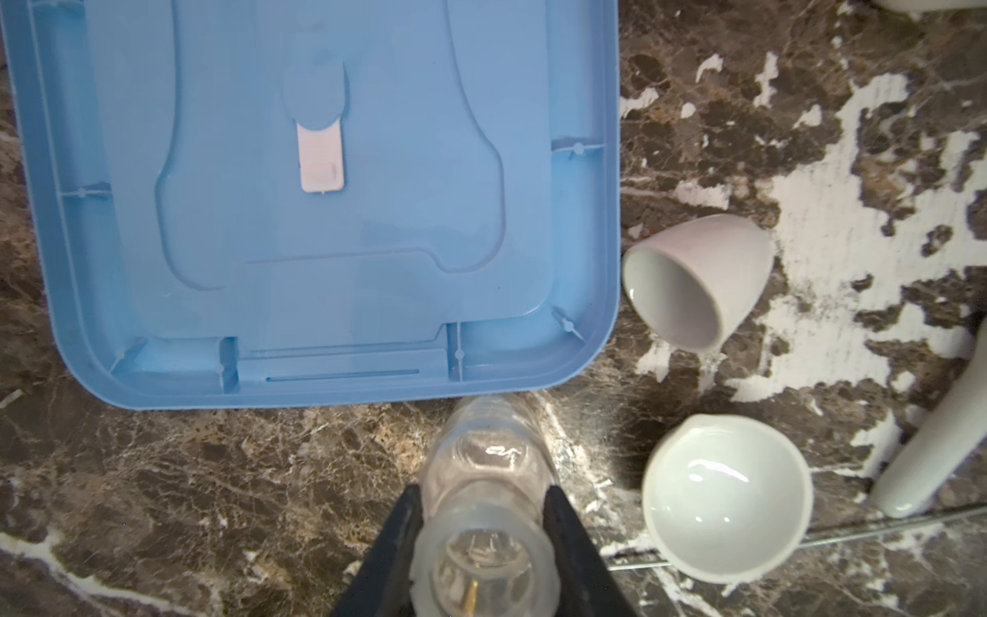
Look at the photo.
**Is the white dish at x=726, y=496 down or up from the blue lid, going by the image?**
Down.

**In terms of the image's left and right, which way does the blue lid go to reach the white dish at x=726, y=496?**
Right.

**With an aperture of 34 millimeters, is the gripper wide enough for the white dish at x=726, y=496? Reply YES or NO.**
NO.

